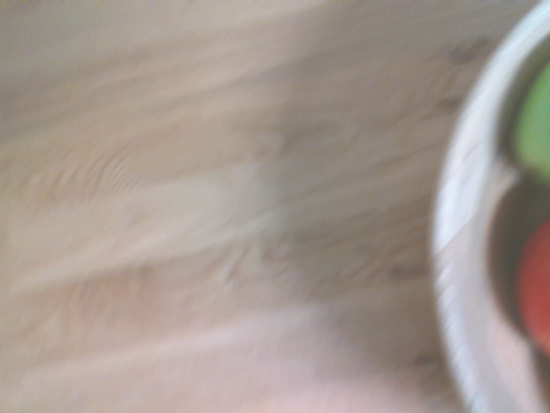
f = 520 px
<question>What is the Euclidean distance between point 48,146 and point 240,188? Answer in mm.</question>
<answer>137 millimeters</answer>
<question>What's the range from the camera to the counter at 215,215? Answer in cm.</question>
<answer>35.0 centimeters</answer>
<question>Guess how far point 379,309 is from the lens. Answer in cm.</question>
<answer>33.5 centimeters</answer>
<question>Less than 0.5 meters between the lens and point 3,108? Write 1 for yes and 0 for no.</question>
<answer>1</answer>
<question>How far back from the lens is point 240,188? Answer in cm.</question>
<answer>35.2 centimeters</answer>
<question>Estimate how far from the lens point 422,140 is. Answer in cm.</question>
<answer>35.2 centimeters</answer>
